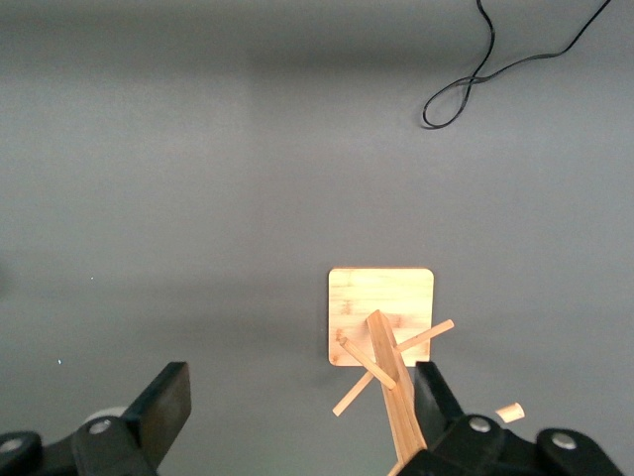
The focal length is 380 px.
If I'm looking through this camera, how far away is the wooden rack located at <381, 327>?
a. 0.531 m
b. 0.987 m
a
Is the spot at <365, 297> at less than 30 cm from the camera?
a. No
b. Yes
a
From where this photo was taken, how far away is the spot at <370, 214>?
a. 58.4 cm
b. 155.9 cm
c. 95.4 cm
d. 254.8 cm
a
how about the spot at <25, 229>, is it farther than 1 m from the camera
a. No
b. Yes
a
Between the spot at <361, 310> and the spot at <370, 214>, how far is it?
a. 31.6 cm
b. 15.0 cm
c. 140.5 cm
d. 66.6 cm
b
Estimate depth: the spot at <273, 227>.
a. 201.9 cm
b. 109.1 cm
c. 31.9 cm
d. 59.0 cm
d
